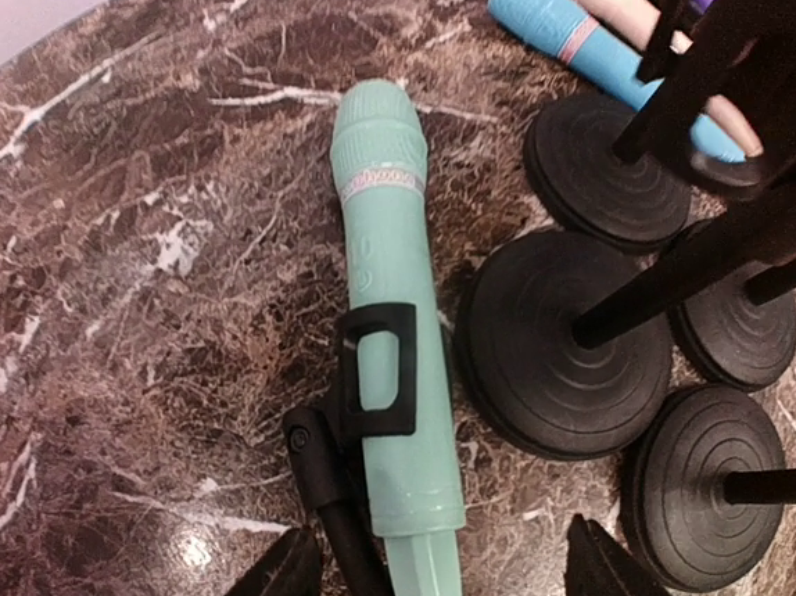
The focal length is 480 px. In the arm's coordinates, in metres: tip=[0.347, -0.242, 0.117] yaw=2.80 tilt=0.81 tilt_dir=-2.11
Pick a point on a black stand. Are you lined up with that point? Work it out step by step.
Black stand: pixel (707, 485)
Going straight down, the gripper lands at: (412, 528)
Offset right in the picture ≈ 0.148 m
Offset up in the picture ≈ -0.001 m
Picture right, in the arm's axes = (cos(yaw), sin(yaw)) = (cos(2.80), sin(2.80)) = (-0.942, 0.335)
Picture up, in the arm's axes = (-sin(yaw), cos(yaw)) = (-0.335, -0.942)
Move = offset right · picture right + offset up · picture up = 0.148 · (-0.942, 0.335) + (-0.001) · (-0.335, -0.942) = (-0.139, 0.051) m
New position = tip + move = (0.347, -0.242) + (-0.139, 0.051) = (0.208, -0.191) m
Length of the move = √((-0.139)² + 0.051²) = 0.148 m
Lined up (within 0.02 m)? 0.148 ≥ 0.02, so no
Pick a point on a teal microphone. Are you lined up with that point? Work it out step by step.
Teal microphone: pixel (380, 150)
Going straight down, the gripper lands at: (412, 528)
Offset right in the picture ≈ -0.012 m
Offset up in the picture ≈ 0.144 m
Picture right, in the arm's axes = (cos(yaw), sin(yaw)) = (cos(2.80), sin(2.80)) = (-0.942, 0.335)
Picture up, in the arm's axes = (-sin(yaw), cos(yaw)) = (-0.335, -0.942)
Move = offset right · picture right + offset up · picture up = -0.012 · (-0.942, 0.335) + 0.144 · (-0.335, -0.942) = (-0.037, -0.140) m
New position = tip + move = (0.347, -0.242) + (-0.037, -0.140) = (0.310, -0.382) m
Length of the move = √((-0.037)² + (-0.140)²) = 0.145 m
Lined up (within 0.02 m)? 0.145 ≥ 0.02, so no
